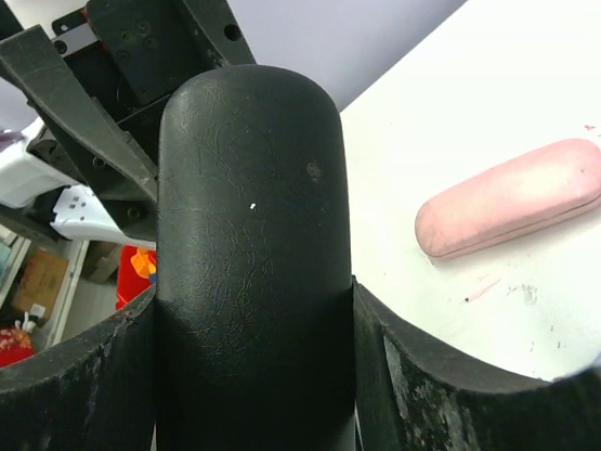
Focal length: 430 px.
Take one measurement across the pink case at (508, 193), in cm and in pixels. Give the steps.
Actual size ≈ 6.3 cm
Endpoints: (498, 165), (524, 234)
Size in pixels = √((524 - 498)² + (234 - 165)²) = 74 px
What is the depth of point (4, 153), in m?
0.420
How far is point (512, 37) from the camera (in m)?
0.472
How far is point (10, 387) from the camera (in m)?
0.062
